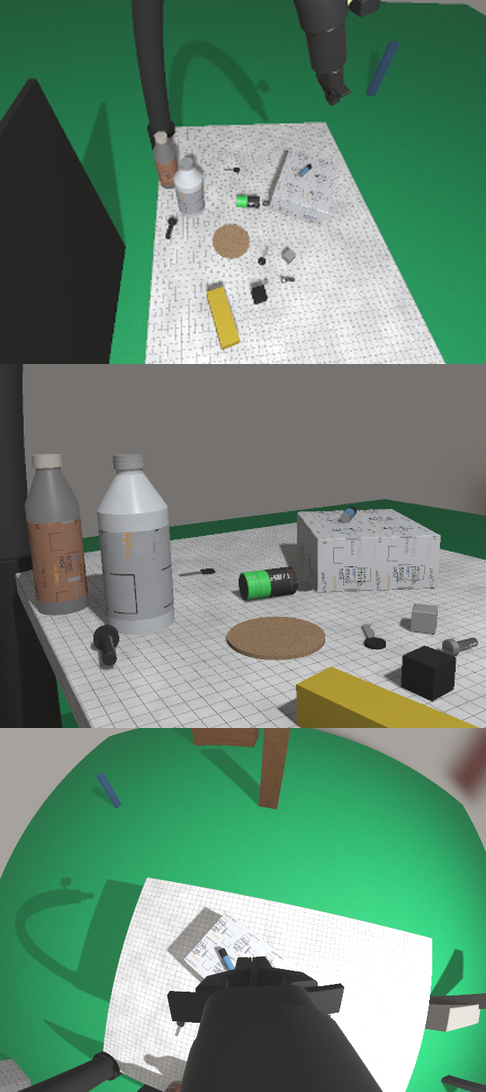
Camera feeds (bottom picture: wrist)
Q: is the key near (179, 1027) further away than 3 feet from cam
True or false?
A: false
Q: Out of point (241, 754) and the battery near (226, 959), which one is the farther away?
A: point (241, 754)
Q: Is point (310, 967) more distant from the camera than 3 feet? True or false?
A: false
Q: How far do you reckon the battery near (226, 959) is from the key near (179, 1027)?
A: approx. 0.7 feet
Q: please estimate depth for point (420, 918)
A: approx. 4.5 feet
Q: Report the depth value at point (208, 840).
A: approx. 5.2 feet
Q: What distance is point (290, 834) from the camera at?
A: approx. 5.3 feet
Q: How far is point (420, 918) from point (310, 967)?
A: approx. 5.7 feet
